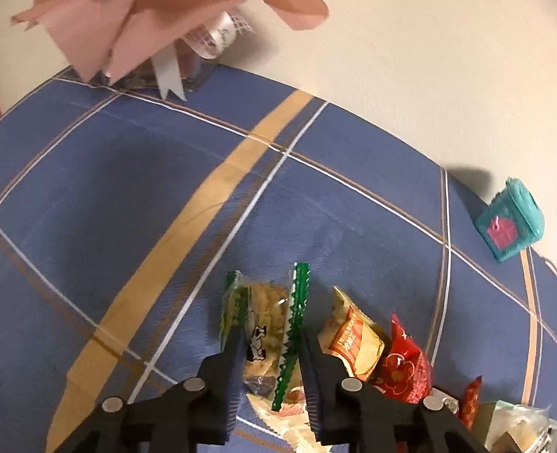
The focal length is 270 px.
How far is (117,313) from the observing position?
0.150 meters

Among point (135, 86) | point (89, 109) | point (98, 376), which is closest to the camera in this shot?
point (98, 376)

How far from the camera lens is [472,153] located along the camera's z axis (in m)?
0.313

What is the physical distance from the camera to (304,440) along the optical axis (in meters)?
0.117

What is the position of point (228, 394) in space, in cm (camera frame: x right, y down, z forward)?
(-1.4, 4.8, 6.6)

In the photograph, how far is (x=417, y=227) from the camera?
258mm

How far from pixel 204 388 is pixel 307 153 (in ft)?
0.814

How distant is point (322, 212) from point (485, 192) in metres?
0.315

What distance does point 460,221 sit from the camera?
291mm

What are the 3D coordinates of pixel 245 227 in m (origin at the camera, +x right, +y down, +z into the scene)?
(-0.025, 0.001, 0.210)

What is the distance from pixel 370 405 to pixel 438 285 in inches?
8.31

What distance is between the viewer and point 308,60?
0.325m

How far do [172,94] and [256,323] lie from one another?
0.284m

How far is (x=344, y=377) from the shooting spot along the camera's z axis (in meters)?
0.076

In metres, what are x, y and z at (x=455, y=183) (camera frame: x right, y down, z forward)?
(0.262, -0.072, 0.340)

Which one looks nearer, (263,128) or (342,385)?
(342,385)

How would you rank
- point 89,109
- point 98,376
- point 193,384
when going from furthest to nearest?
1. point 89,109
2. point 98,376
3. point 193,384

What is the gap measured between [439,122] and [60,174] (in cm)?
45.4

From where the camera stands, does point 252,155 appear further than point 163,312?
Yes

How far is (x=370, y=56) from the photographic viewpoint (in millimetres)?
290

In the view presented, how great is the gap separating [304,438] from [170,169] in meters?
0.229

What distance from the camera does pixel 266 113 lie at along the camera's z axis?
0.304 metres

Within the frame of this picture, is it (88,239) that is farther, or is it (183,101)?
(183,101)
